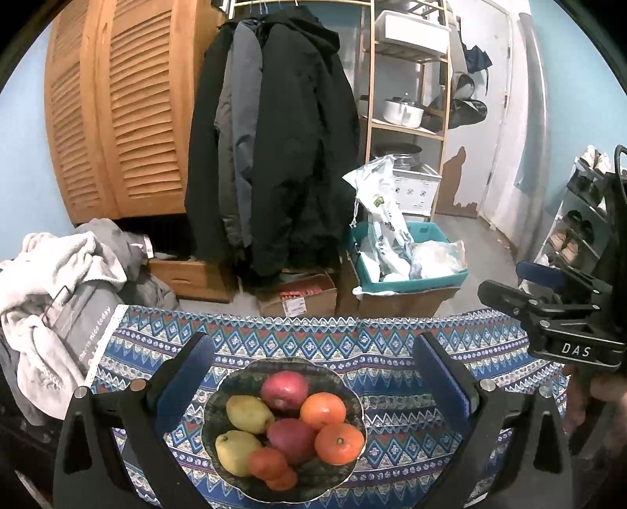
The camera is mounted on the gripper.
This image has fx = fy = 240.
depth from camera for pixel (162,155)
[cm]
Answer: around 55.9 cm
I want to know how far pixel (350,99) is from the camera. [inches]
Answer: around 27.4 in
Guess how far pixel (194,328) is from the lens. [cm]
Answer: around 43.7 cm
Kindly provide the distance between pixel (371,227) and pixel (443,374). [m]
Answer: around 0.597 m
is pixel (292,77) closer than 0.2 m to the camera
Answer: no
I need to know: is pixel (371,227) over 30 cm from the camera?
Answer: yes
